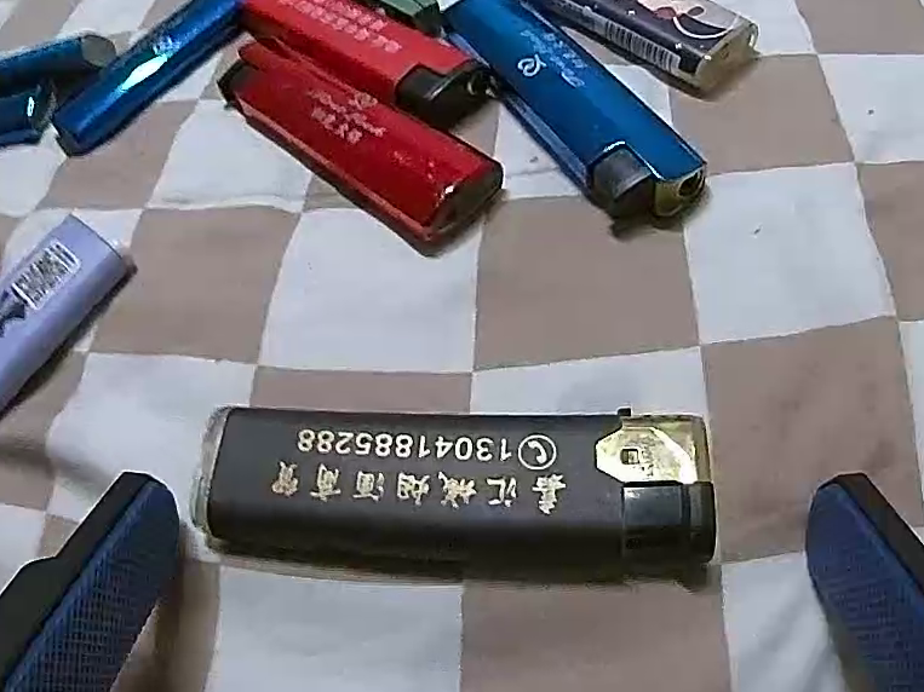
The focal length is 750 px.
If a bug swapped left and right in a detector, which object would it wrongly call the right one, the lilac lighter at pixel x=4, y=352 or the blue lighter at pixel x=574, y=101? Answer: The lilac lighter.
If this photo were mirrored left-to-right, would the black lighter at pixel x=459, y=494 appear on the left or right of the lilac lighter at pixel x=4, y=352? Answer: Left.
